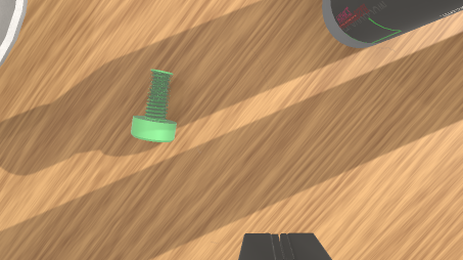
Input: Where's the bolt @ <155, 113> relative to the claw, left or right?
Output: Should be left.
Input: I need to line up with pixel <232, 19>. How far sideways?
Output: That's 0.019 meters to the left.
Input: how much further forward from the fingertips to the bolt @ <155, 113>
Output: It's 0.062 meters.
